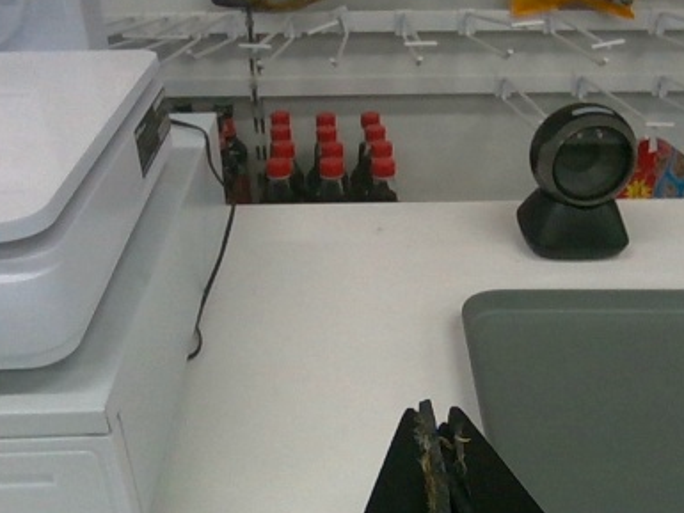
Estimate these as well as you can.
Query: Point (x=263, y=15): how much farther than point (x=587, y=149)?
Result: 44.7 cm
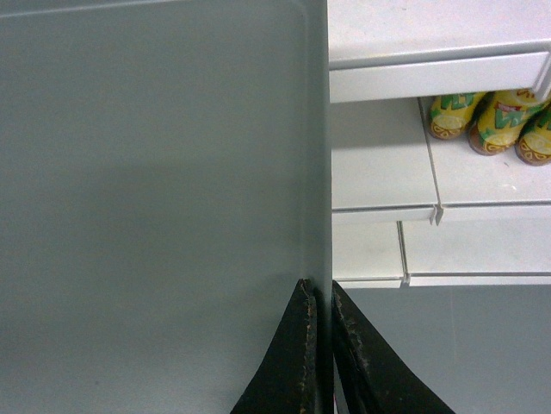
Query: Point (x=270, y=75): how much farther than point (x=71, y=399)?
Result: 3.9 cm
